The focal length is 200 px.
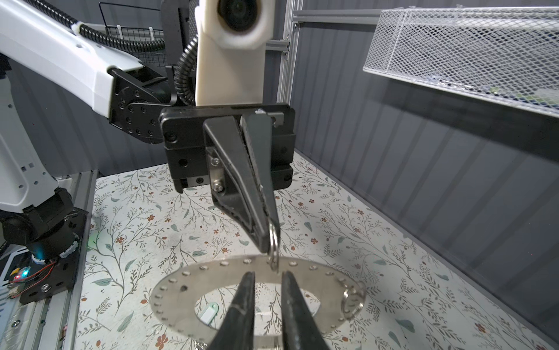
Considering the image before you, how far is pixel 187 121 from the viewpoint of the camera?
128mm

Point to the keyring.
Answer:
(175, 291)

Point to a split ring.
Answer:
[274,263]

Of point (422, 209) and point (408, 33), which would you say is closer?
point (408, 33)

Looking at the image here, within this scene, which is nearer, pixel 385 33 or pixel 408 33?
pixel 408 33

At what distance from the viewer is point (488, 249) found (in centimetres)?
43.0

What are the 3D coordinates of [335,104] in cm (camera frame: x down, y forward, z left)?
(-21.7, 69.1, -23.4)

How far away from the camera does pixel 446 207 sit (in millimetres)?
479

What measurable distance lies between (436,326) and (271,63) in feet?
2.83

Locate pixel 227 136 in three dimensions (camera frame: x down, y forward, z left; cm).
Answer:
(-1.9, 12.2, 2.6)

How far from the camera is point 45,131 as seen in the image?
1.832 feet

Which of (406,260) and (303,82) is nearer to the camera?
(406,260)

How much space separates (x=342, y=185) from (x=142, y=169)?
0.70 metres

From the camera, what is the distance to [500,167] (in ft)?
1.27

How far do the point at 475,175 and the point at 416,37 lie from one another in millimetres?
301

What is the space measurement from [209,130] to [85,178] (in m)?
0.74

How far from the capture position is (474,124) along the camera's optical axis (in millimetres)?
405

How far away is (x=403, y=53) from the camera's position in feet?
1.25

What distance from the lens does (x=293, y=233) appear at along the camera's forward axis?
507 mm
